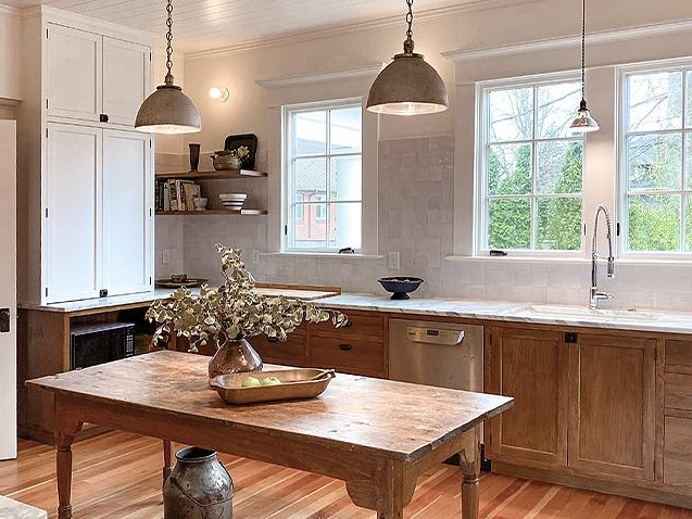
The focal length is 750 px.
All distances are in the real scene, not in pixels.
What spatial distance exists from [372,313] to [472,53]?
1765 millimetres

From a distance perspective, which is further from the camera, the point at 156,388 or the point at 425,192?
the point at 425,192

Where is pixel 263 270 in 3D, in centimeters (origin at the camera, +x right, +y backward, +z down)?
(-64, -579, 9)

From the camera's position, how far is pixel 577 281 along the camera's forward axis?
4.52 meters

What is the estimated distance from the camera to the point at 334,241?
5.56m

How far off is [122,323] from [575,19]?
3.52 metres

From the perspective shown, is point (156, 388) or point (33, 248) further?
point (33, 248)

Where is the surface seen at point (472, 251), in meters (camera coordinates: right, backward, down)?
(0.82, -4.89, -0.05)

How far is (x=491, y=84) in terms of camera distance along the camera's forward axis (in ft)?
15.8

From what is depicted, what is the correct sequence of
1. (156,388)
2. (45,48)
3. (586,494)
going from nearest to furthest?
1. (156,388)
2. (586,494)
3. (45,48)

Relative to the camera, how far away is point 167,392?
2.78m

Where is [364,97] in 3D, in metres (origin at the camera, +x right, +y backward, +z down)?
(0.13, -5.28, -1.14)

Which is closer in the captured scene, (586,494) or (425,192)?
(586,494)

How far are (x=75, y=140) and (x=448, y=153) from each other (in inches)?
96.6

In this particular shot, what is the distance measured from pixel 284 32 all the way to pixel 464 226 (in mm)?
1964

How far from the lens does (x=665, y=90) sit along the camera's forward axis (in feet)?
14.2

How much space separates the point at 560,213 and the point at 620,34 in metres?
1.09

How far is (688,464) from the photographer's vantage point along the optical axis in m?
3.65

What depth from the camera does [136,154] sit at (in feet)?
17.5

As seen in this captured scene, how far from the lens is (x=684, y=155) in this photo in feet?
14.1

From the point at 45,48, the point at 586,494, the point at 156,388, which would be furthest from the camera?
the point at 45,48

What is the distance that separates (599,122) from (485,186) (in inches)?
31.8

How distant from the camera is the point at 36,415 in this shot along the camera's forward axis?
189 inches
